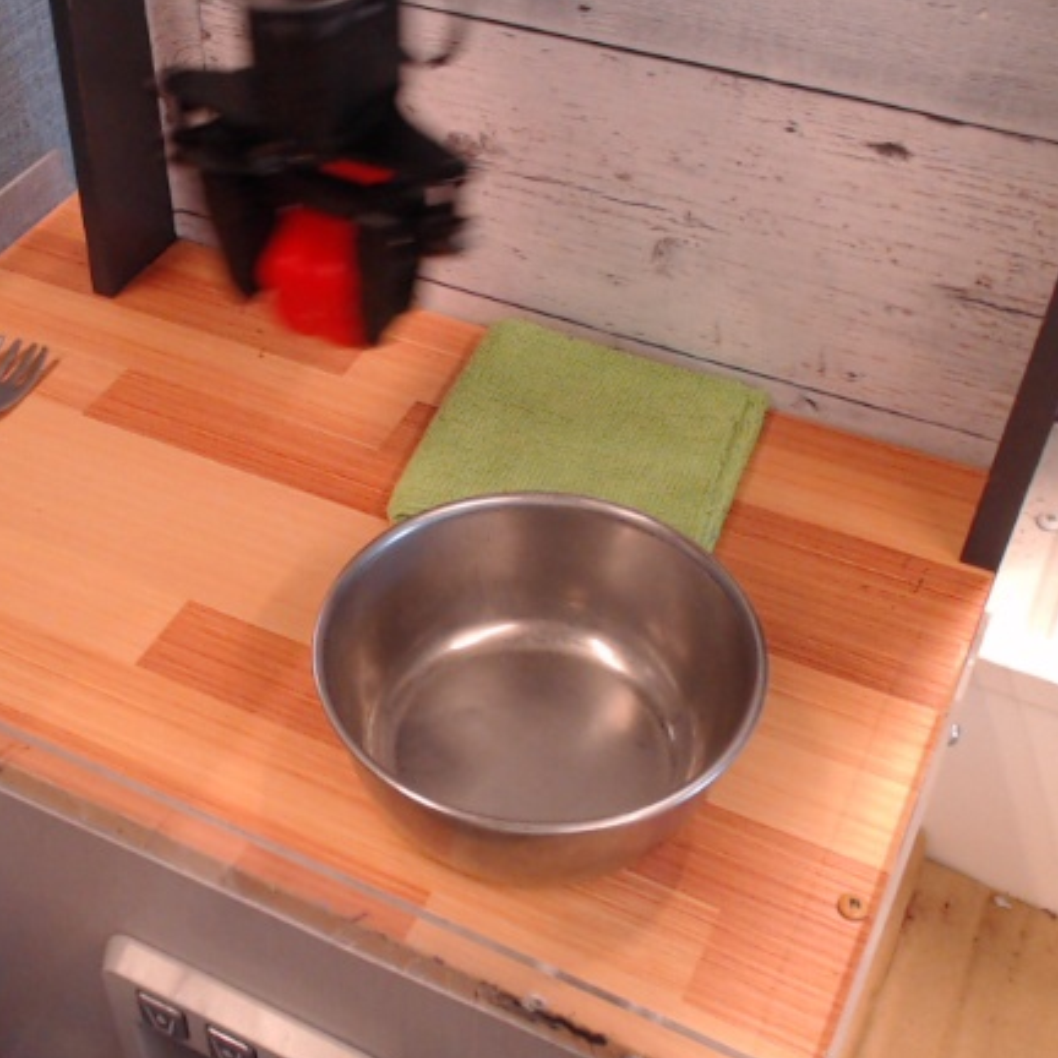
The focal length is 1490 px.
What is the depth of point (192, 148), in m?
0.459
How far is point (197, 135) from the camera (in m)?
0.460
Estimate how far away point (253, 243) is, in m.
0.472
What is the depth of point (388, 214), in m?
0.428
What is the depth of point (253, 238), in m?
0.471
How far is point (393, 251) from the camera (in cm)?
43.4
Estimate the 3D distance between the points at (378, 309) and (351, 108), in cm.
6.1
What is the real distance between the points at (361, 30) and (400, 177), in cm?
4.1
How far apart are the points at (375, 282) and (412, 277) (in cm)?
2.7
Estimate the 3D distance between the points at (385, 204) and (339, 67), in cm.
4.2
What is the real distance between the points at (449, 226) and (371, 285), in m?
0.031
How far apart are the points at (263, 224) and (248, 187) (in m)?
0.018
